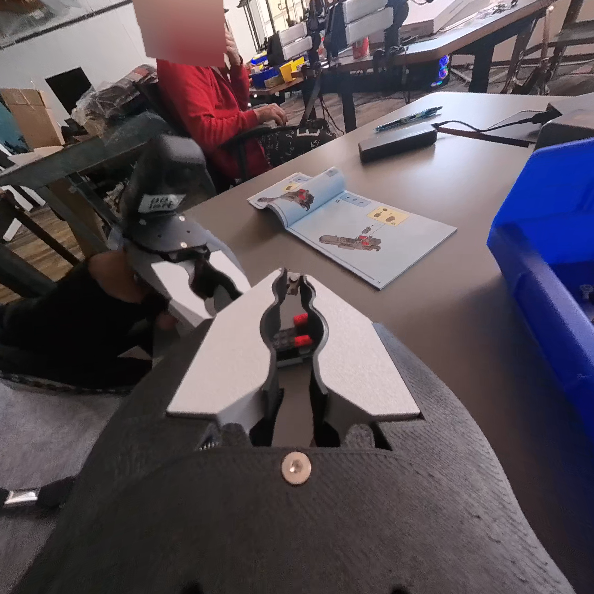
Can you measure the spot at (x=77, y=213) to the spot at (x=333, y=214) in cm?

263.8

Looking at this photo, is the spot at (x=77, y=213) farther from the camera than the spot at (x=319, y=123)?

Yes.

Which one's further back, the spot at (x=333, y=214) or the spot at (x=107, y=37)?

spot at (x=107, y=37)

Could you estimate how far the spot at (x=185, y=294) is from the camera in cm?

21.9

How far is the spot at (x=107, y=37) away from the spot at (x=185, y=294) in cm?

717.6

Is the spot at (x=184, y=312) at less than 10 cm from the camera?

No.

